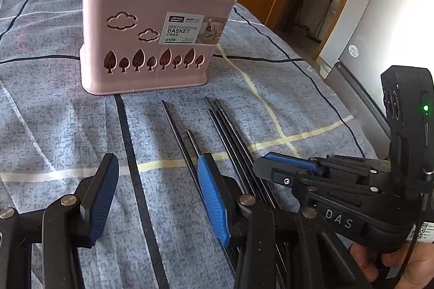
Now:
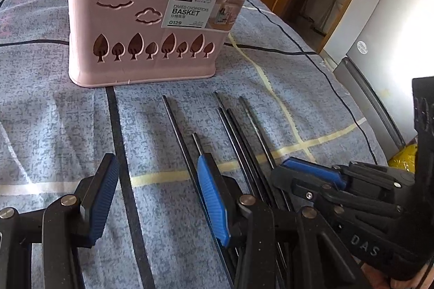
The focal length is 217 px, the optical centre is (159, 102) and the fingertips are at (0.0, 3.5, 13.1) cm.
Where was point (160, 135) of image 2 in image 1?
[160, 131]
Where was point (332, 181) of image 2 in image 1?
[308, 169]
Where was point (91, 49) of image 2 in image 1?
[102, 63]
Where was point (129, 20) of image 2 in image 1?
[133, 39]
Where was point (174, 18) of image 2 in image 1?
[169, 36]
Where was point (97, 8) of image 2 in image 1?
[107, 30]
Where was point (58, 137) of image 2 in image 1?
[77, 134]
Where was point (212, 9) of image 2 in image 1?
[200, 27]
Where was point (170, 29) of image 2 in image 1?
[166, 45]
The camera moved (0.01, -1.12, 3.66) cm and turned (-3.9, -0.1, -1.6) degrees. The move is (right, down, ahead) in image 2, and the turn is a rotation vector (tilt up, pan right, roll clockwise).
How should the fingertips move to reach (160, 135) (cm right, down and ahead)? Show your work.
Match in image 1: (160, 131)
Lens distortion: small
With the camera's turn undone = (160, 131) rotated by (3.9, 0.1, 1.6) degrees = (160, 116)
Disparity in y = 116 − 135 = -19 px
Pixels from centre = 116 − 102 = 14 px
Depth = (focal length × move down − pixels from centre × move ahead) ÷ disparity = (217 × (-1.12) − 14 × 3.66) ÷ (-19) = (-243.04 − 51.24) ÷ (-19) = -294.28 ÷ (-19) = 15.5 cm
Right of the camera = (x − centre x) × depth ÷ focal length = (160 − 159) × 15.5 ÷ 217 = 0.1 cm
Down from the camera = (y − centre y) × depth ÷ focal length = (135 − 102) × 15.5 ÷ 217 = 2.4 cm
From the fingertips = (right, down, depth) − fingertips = (0.1, 2.4, 15.5) − (0.0, 3.5, 13.1) = (0.1, -1.1, 2.4) cm
Between the fingers? no
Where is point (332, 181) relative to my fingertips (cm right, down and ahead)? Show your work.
Match in image 1: (308, 169)
Lens distortion: too large to triangulate
Depth ≈ 11.6 cm
Right of the camera ≈ 13.0 cm
Down from the camera ≈ 5.9 cm
From the fingertips = (right, down, depth) − fingertips = (13.0, 5.9, 11.6) − (0.0, 3.5, 13.1) = (13.0, 2.4, -1.5) cm
Between the fingers? no
